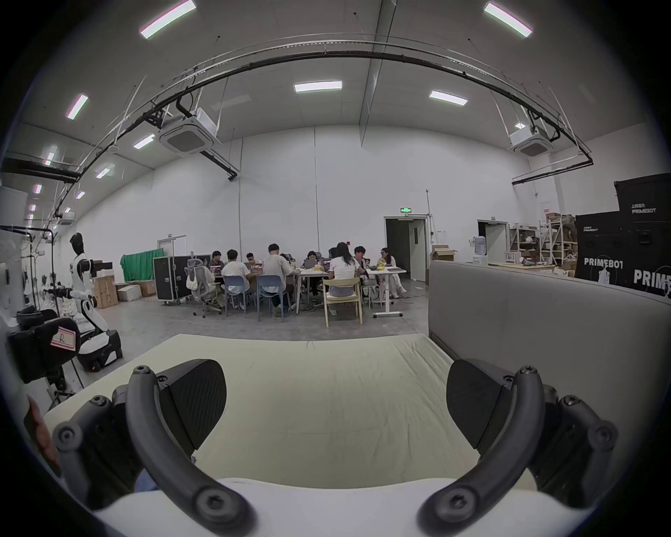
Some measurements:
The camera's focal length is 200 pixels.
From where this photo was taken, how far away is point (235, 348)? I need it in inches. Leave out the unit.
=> 45.8
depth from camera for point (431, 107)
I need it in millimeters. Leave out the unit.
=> 4296
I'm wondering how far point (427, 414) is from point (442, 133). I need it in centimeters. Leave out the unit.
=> 848.3
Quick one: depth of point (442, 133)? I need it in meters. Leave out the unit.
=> 5.680
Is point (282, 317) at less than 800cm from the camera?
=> Yes
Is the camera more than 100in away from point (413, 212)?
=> Yes
